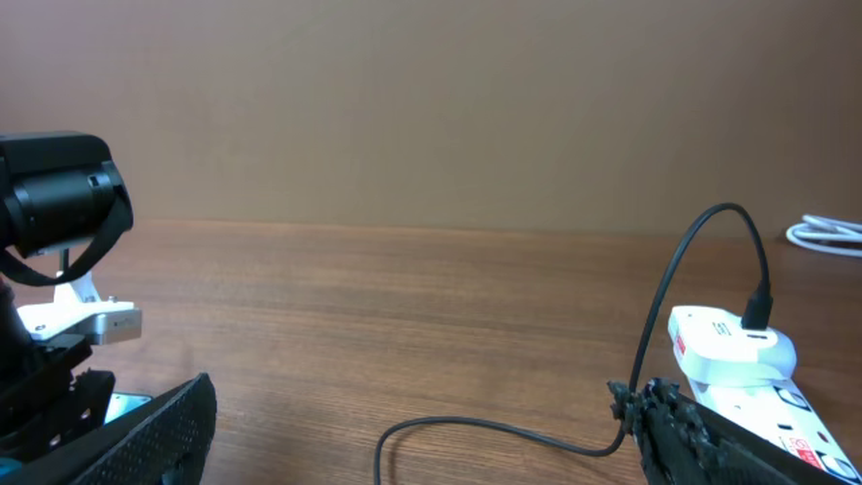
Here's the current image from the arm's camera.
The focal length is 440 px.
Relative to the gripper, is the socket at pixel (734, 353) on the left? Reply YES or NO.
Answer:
NO
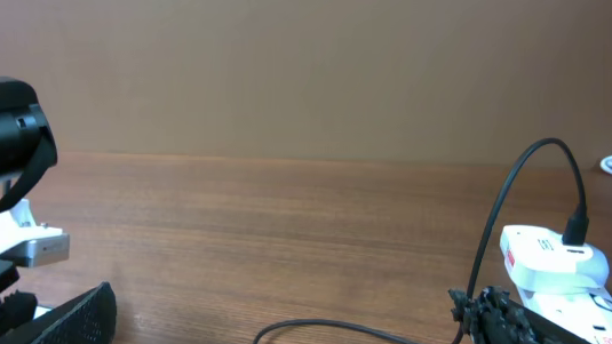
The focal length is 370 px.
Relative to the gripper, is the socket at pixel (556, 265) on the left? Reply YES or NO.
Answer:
NO
